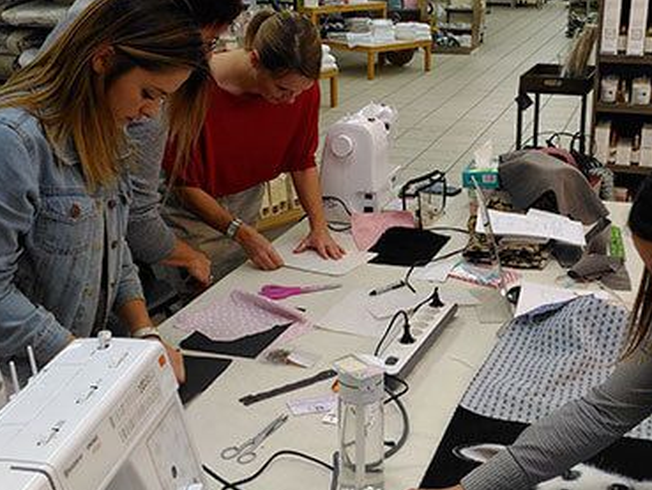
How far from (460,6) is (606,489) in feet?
34.1

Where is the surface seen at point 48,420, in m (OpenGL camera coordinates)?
(-0.34, -0.21, -1.18)

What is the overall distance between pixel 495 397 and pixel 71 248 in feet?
2.93

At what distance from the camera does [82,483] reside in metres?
1.14

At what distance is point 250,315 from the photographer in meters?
2.34

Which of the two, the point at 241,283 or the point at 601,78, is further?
the point at 601,78

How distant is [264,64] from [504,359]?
1033 mm

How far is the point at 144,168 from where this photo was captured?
236 cm

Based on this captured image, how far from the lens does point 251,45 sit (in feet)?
8.44

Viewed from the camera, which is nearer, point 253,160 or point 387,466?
point 387,466

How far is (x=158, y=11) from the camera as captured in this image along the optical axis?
1672mm

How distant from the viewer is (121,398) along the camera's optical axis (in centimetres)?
126

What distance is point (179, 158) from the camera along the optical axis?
2.56m

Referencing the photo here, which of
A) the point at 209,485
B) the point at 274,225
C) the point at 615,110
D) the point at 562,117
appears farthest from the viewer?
the point at 562,117

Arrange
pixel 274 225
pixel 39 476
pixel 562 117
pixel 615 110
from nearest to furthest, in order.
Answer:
pixel 39 476
pixel 274 225
pixel 615 110
pixel 562 117

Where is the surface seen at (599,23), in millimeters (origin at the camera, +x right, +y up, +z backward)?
(1512, 1221, -5042)

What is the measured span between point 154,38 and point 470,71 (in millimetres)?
8750

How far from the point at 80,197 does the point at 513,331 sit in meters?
1.04

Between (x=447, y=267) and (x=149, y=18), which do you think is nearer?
(x=149, y=18)

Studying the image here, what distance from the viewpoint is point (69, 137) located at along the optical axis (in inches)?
68.5

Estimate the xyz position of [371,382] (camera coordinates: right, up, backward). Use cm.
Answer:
(8, -23, -155)

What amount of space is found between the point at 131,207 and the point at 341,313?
590mm

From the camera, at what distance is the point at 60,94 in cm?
170
